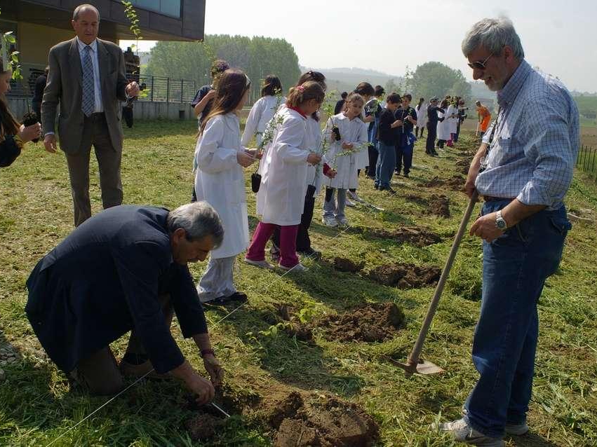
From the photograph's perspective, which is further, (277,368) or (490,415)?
(277,368)

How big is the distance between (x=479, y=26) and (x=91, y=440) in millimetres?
2723

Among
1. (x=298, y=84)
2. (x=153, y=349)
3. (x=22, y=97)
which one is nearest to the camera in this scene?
(x=153, y=349)

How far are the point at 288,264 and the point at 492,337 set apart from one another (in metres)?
3.10

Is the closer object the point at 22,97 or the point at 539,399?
the point at 539,399

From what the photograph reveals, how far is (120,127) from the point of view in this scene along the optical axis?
18.9ft

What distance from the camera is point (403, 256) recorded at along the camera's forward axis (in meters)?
7.13

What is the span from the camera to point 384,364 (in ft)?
13.5

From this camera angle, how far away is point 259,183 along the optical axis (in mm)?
5852

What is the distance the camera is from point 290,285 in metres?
5.59

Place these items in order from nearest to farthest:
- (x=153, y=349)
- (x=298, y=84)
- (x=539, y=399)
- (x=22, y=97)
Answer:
(x=153, y=349) → (x=539, y=399) → (x=298, y=84) → (x=22, y=97)

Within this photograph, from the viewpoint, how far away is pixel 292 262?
234 inches

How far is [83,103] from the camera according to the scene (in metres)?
5.41

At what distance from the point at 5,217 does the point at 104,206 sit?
5.41 feet

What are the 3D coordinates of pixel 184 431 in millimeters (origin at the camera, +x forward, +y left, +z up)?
(3070, 593, -1079)

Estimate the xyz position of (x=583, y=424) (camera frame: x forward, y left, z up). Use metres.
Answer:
(3.54, -1.69, -1.19)

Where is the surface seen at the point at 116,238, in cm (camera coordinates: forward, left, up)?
(288, 89, -7)

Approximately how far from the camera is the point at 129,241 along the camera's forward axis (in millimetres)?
2832

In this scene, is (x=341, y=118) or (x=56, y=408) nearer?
(x=56, y=408)

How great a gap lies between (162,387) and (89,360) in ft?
1.54

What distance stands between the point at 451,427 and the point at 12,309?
10.3 feet

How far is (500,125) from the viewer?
9.93 ft

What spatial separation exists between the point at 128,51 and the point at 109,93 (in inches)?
108
